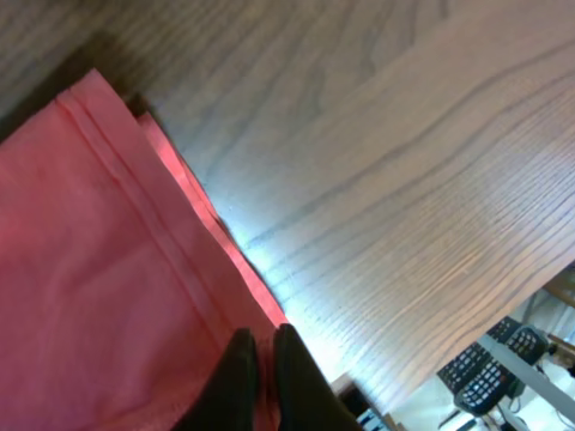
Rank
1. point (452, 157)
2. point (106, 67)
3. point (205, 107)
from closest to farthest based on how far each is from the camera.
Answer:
point (106, 67)
point (205, 107)
point (452, 157)

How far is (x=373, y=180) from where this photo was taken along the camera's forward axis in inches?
9.22

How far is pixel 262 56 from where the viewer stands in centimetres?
17.9

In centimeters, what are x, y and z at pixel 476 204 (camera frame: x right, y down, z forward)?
(13.2, -0.8, 28.1)

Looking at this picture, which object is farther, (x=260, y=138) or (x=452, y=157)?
(x=452, y=157)

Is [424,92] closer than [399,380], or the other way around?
[424,92]

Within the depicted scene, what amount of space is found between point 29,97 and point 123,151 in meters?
0.04

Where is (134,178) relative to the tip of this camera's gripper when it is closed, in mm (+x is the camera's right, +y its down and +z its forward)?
(-62, -51, 76)

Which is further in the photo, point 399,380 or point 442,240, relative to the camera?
point 399,380

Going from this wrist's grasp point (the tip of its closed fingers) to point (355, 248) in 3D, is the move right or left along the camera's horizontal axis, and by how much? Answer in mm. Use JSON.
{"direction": "right", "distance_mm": 49}

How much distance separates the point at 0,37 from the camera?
0.446 feet

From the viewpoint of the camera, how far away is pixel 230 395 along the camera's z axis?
6.1 cm

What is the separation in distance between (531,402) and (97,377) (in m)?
2.36

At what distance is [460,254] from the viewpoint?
0.974 feet

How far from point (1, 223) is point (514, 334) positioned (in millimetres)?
1811

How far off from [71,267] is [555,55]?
30.7 centimetres

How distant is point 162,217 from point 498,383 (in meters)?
1.87

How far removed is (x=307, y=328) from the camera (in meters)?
0.26

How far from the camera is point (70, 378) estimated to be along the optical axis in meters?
0.20

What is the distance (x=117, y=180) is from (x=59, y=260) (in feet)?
0.15

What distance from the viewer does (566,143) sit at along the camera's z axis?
0.29 m

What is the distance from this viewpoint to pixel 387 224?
0.25 meters

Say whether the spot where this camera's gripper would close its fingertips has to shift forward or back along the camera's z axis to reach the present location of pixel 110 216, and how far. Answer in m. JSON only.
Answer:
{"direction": "forward", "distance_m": 0.078}

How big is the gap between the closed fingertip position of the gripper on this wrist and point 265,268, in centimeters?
13.4

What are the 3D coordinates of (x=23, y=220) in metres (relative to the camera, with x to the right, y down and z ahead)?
(-0.114, 0.002, 0.160)

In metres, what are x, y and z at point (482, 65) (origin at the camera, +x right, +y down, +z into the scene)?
(0.113, -0.088, 0.233)

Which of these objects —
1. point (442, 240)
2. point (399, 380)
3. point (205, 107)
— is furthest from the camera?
point (399, 380)
